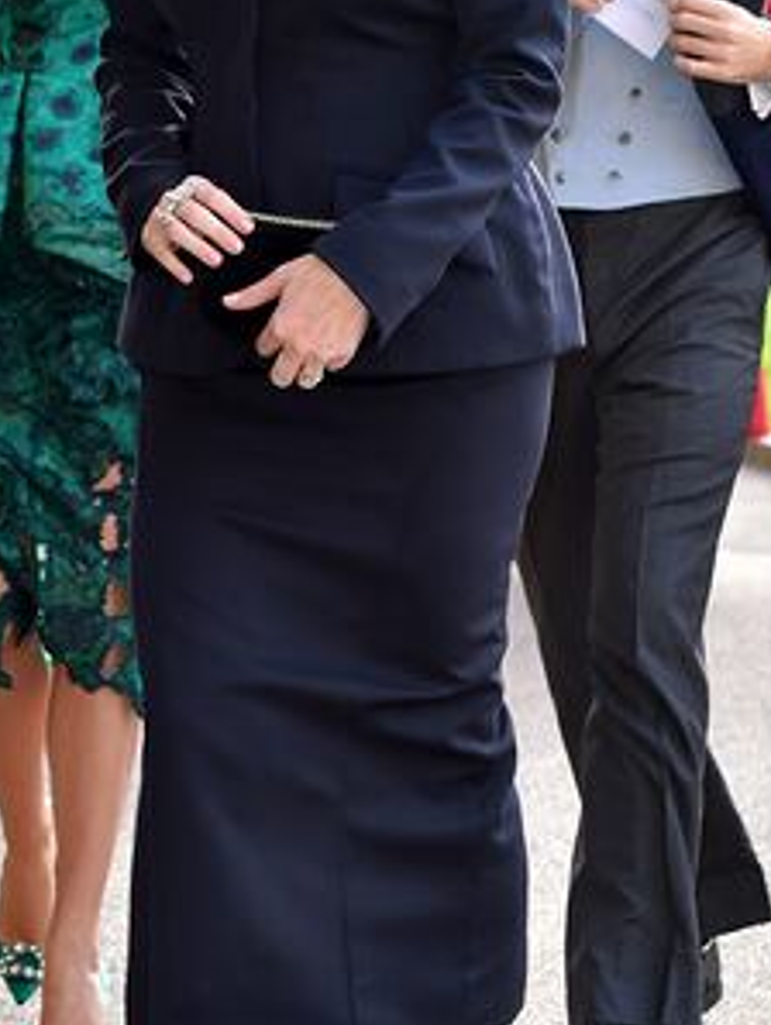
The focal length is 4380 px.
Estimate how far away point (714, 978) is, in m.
6.414
